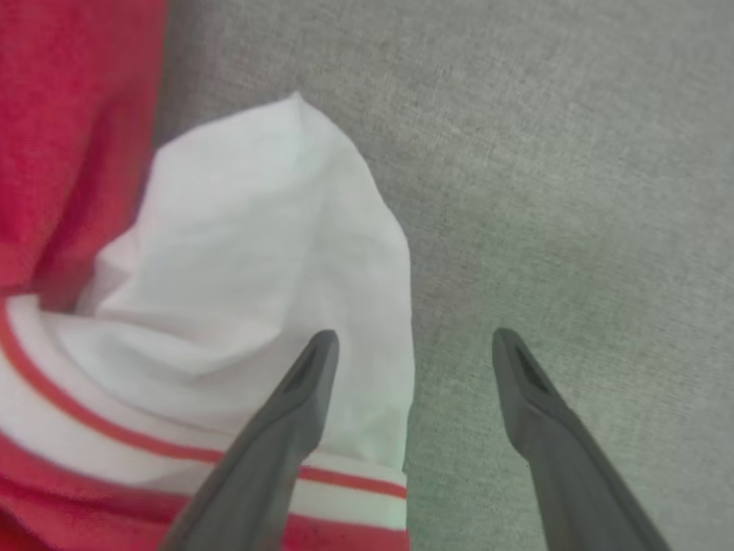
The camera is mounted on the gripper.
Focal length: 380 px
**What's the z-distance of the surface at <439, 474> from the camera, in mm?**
145

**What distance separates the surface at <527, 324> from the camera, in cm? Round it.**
14

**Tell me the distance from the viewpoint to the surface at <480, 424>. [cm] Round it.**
14

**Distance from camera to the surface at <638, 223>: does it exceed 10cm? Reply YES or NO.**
YES

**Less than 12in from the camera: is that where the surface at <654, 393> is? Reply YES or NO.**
YES

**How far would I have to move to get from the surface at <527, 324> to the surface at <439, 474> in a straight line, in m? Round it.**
0.07

